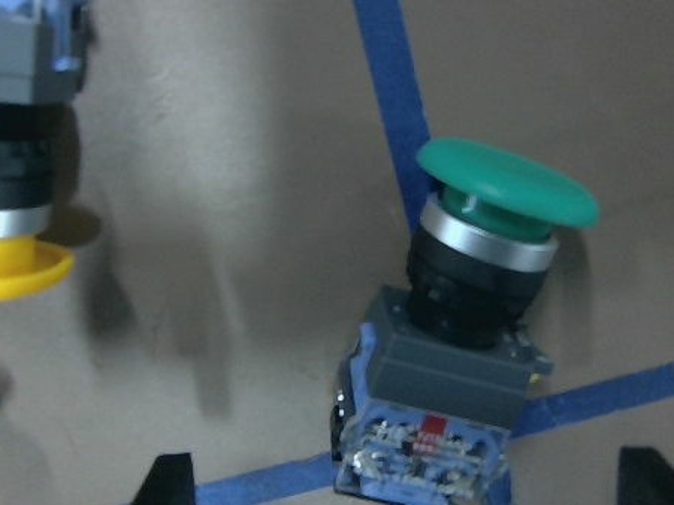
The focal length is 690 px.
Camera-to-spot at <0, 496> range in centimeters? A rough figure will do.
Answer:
~18 cm
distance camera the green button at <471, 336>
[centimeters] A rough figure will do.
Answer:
~15 cm
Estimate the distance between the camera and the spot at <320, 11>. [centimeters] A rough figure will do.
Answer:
~15 cm
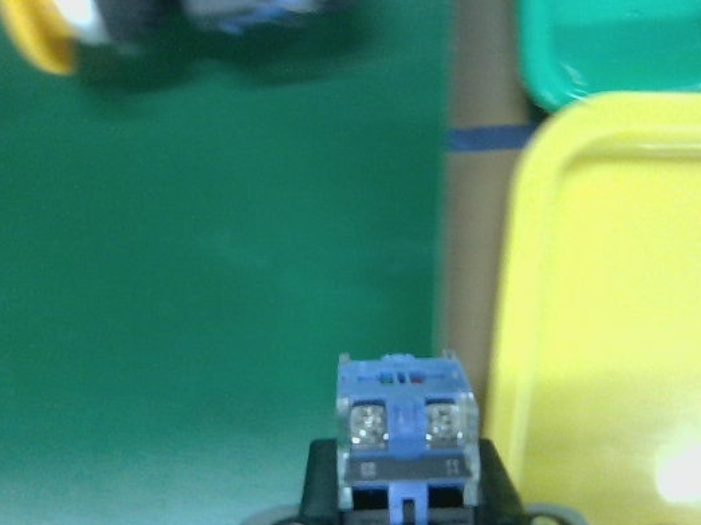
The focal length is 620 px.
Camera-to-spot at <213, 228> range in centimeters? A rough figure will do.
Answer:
~18 cm
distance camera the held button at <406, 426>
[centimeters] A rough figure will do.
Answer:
~13 cm
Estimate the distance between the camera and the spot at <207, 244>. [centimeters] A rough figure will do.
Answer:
~18 cm
